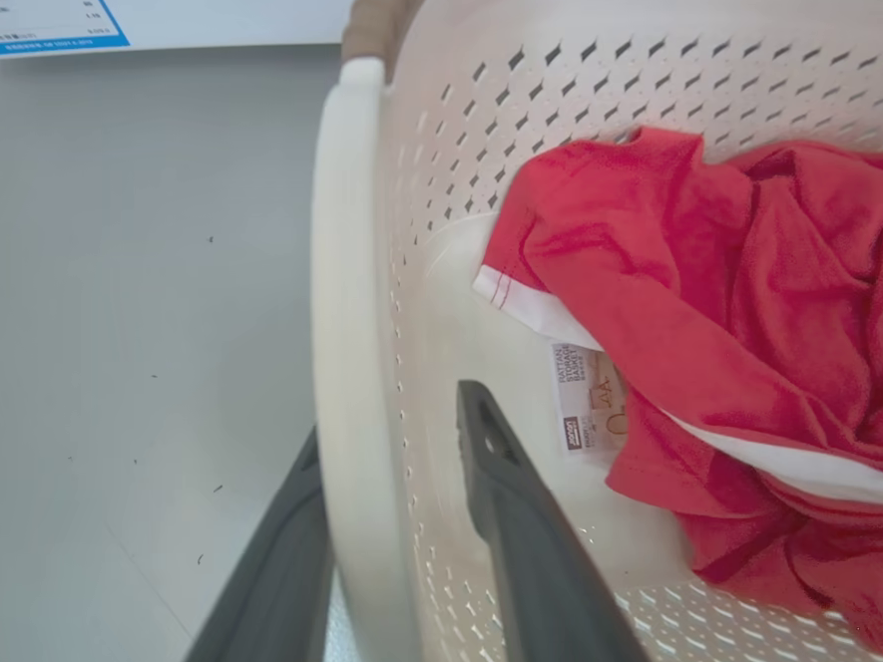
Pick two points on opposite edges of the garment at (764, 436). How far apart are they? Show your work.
Actual span ≈ 19.1 cm
Edges: (753, 598), (786, 143)
Span in pixels = √((786 - 753)² + (598 - 143)²) = 456 px
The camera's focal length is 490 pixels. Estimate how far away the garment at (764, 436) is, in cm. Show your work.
Distance from the camera = focal length · actual span / span in pixels = 490 · 19.1 / 456 = 20.5 cm
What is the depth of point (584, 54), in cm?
15.3
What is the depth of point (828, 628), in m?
0.176
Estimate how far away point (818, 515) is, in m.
0.180
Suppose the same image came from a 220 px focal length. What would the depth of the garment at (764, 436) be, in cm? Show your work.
Distance from the camera = focal length · actual span / span in pixels = 220 · 19.1 / 456 = 9.2 cm
